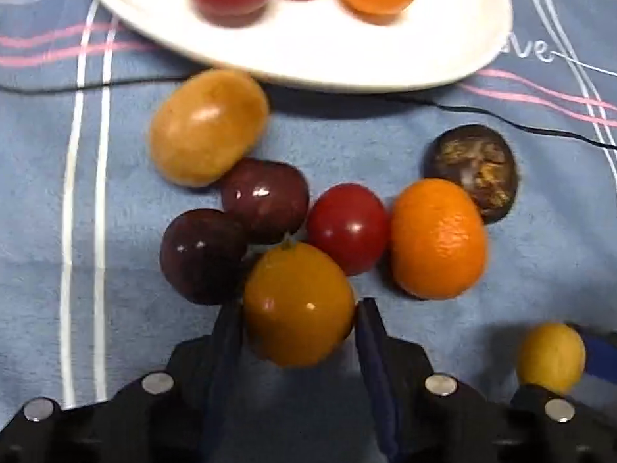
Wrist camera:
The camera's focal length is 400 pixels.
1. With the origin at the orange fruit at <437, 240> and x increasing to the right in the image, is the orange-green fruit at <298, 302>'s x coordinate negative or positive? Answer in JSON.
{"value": "negative"}
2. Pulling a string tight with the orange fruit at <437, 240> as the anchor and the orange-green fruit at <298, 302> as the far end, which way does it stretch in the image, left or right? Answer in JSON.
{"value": "left"}
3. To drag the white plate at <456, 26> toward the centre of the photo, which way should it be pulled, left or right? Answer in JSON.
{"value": "left"}
